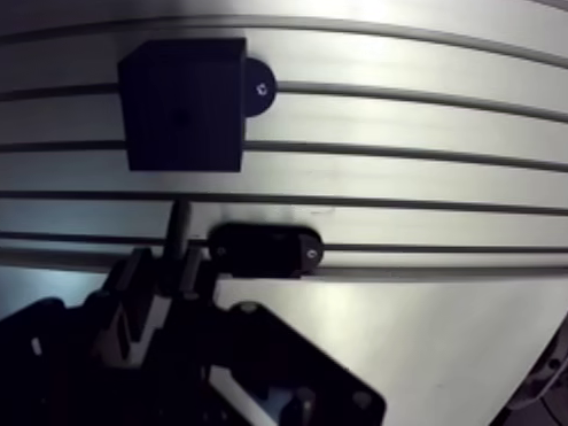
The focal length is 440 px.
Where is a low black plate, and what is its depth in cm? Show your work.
Pixel: (265, 249)
Edge pixels: (265, 223), (265, 277)
Apparent size = 277 - 223 = 54 px
Actual size ~ 5.0 cm
Distance from the camera = focal length * actual size / apparent size = 440 * 5.0 / 54 = 40.7 cm
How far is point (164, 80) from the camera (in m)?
0.249
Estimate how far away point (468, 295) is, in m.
0.419
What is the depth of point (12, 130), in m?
0.345
